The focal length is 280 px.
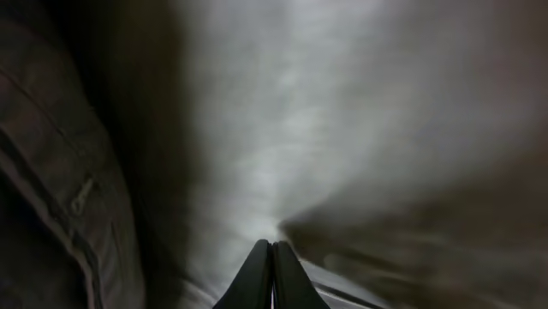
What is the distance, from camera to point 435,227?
0.255ft

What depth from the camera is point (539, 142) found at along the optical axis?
0.061 metres

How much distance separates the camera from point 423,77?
0.066 m

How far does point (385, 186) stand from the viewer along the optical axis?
0.262ft

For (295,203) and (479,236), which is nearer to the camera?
(479,236)

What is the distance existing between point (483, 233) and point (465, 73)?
1.68 inches

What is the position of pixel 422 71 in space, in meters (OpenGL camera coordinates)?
(0.036, 0.019, -0.065)

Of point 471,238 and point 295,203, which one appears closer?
point 471,238

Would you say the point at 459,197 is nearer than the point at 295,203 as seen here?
Yes

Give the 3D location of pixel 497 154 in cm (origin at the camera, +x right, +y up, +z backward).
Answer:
(5.3, 0.0, -6.5)

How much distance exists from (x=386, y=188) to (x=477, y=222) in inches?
0.93

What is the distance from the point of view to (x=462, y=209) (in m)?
0.073

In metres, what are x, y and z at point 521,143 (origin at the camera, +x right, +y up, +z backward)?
(0.056, 0.002, -0.062)

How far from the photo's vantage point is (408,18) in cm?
6.1

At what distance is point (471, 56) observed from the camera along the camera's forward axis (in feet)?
0.196

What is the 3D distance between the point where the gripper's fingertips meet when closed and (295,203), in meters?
0.019

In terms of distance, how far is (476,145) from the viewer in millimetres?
66

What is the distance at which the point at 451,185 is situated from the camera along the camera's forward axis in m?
0.072

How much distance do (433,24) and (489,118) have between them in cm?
2.5

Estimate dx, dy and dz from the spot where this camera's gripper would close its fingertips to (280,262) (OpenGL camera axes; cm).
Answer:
(0.3, 0.5, 2.0)

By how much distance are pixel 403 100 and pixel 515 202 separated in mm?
36
